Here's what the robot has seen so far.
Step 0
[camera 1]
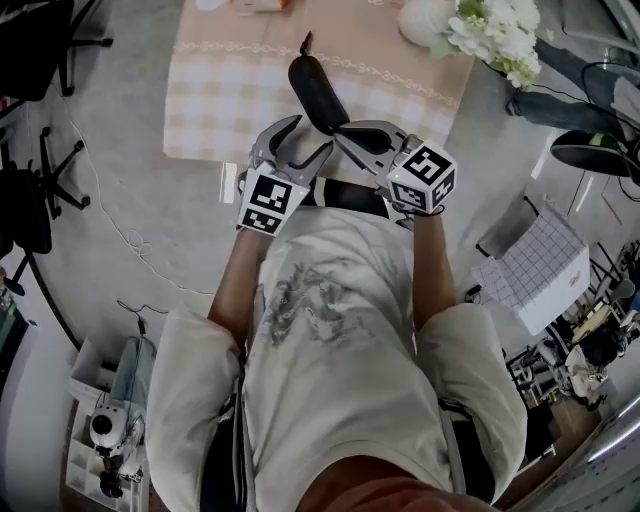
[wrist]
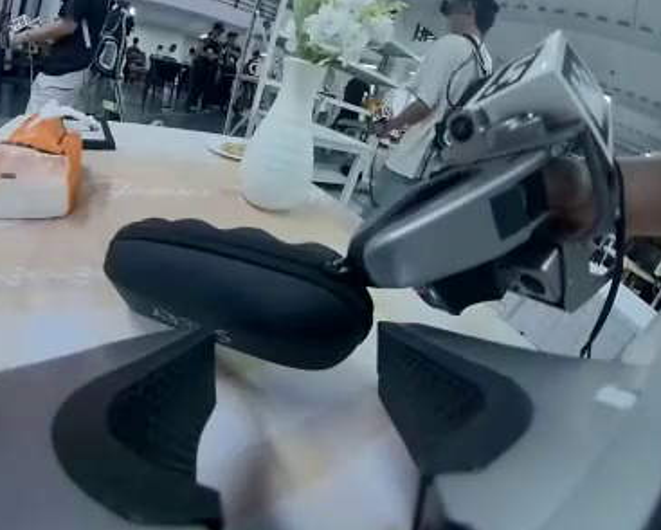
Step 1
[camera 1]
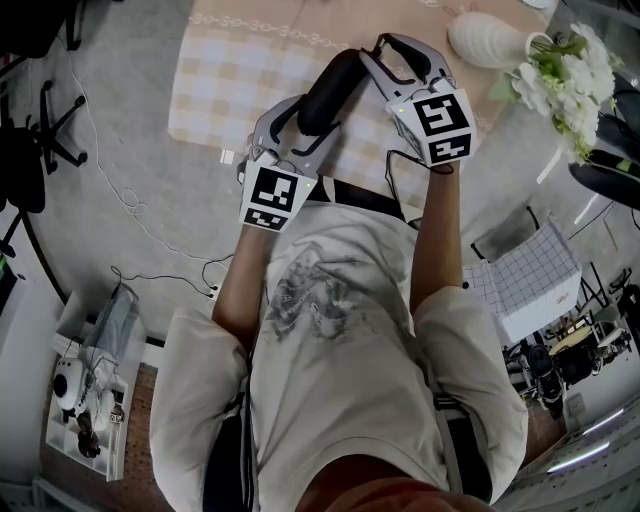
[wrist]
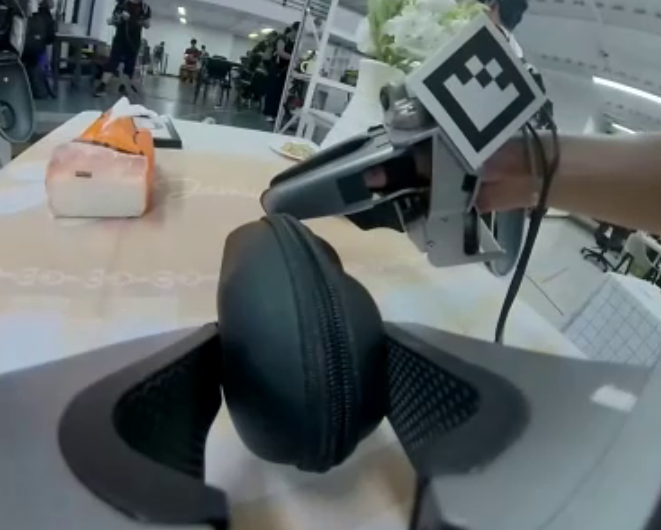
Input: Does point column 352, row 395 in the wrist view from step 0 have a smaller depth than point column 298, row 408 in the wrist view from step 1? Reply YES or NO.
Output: NO
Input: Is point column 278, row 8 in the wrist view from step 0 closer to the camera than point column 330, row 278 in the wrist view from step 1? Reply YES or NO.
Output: NO
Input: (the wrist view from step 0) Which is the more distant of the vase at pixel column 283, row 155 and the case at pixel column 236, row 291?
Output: The vase
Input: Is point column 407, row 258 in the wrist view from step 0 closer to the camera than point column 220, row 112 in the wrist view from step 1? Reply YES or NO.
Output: YES
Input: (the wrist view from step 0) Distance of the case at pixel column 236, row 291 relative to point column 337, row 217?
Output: 333 millimetres
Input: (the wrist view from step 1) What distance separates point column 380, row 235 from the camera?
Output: 361 millimetres
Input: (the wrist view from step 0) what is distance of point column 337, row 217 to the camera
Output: 424 millimetres
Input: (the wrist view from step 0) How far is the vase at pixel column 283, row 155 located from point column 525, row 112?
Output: 264 millimetres
